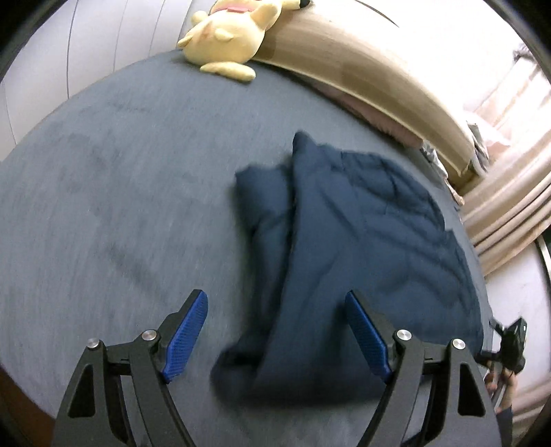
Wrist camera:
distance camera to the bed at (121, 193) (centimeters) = 15.9
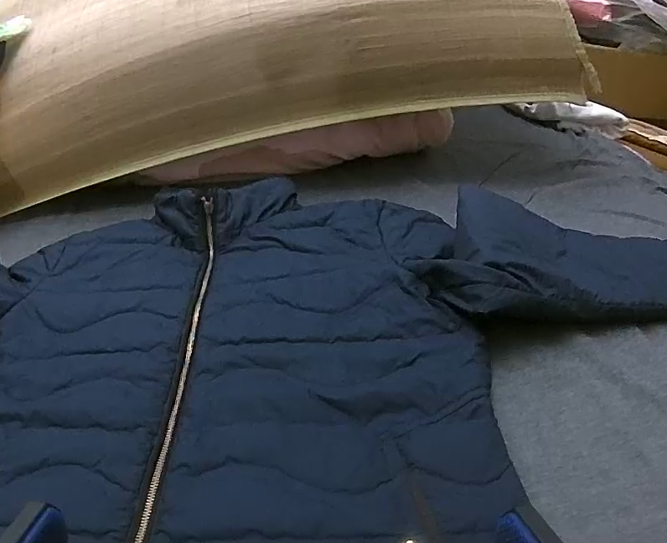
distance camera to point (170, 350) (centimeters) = 40.2
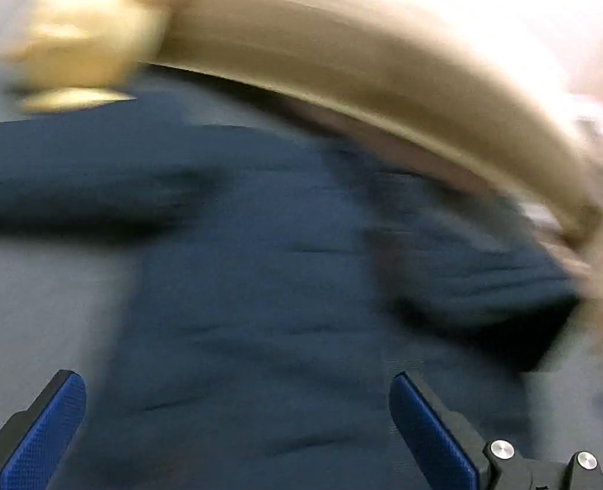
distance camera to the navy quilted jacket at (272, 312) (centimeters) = 25.1
